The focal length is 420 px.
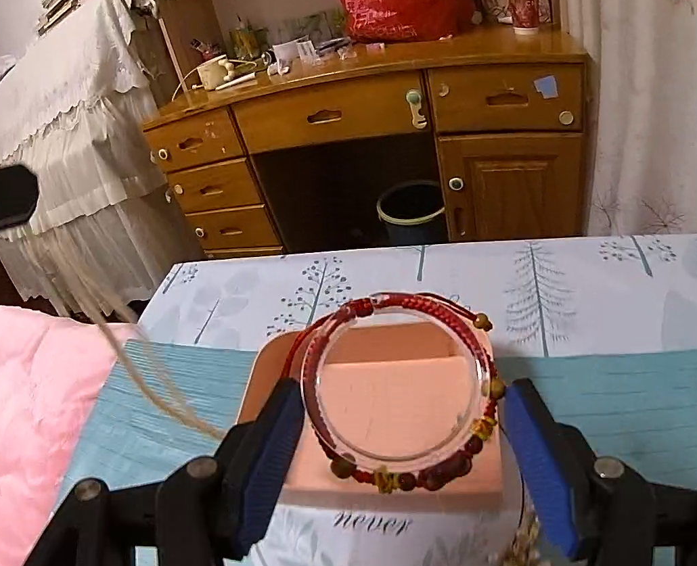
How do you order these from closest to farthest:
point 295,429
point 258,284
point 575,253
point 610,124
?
point 295,429 → point 575,253 → point 258,284 → point 610,124

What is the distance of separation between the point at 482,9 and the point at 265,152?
0.746 meters

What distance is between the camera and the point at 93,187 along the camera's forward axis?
114.8 cm

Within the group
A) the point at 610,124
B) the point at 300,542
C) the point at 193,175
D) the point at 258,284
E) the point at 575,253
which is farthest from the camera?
the point at 193,175

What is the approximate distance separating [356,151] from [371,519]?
1.327m

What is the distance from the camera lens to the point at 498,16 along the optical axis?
93.4cm

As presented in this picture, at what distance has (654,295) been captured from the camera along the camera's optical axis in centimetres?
29.5

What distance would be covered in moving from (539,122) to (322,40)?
857mm

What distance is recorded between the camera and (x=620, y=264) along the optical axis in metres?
0.332

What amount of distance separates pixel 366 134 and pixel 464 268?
63.1 cm

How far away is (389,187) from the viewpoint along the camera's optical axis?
4.841ft

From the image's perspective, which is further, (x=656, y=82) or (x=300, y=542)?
(x=656, y=82)

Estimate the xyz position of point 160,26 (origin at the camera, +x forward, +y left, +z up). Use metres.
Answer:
(1.095, 0.666, 0.846)

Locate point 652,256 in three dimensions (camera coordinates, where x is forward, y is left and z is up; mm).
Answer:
(325, -294, 25)

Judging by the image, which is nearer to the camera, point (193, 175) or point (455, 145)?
point (455, 145)

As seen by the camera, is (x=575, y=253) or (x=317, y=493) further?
(x=575, y=253)

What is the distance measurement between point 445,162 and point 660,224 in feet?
1.701

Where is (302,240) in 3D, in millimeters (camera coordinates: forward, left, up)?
(1329, 151, 136)

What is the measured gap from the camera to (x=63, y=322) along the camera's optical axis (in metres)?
0.781

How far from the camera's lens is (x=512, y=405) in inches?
4.08

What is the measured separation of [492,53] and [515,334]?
666 millimetres

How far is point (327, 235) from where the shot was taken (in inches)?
57.78

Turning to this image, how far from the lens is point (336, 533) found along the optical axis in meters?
0.242
